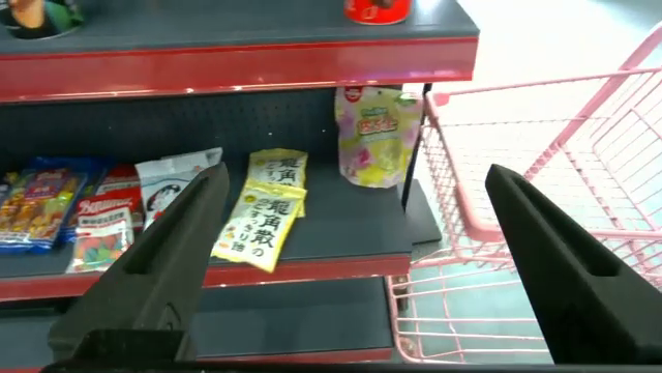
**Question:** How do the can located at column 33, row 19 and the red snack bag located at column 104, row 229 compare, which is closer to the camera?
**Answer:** The can, it seems.

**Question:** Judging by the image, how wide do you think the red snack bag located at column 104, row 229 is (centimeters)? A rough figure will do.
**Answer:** 11 centimeters

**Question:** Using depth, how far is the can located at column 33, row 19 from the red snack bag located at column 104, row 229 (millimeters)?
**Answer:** Best guess: 444 millimeters.

